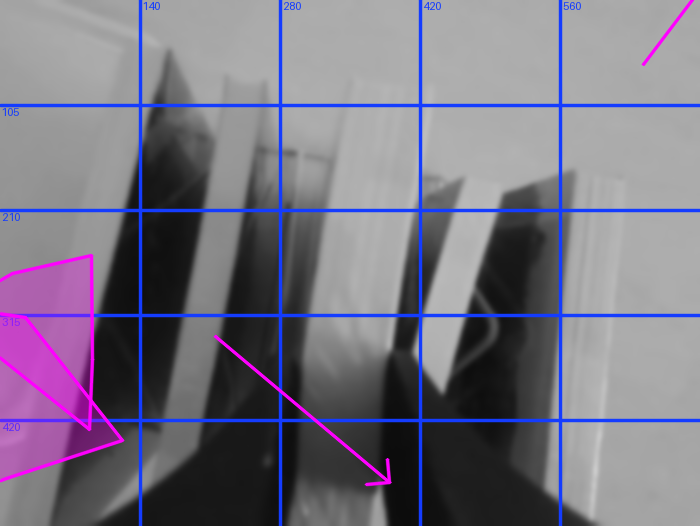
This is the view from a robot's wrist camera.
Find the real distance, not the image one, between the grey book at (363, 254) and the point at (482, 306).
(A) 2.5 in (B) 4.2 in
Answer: (B)
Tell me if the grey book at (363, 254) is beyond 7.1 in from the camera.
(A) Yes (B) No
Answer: (B)
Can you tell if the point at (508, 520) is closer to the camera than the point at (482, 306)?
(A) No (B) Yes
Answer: (B)
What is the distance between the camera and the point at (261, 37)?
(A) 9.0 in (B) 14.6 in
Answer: (B)
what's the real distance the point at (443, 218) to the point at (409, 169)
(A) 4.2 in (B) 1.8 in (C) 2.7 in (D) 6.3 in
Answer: (C)
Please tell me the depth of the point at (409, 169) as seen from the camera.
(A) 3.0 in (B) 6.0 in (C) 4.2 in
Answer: (C)
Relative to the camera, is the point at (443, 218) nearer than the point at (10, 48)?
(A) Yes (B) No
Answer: (A)
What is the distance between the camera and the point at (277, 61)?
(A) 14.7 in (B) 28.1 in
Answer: (A)
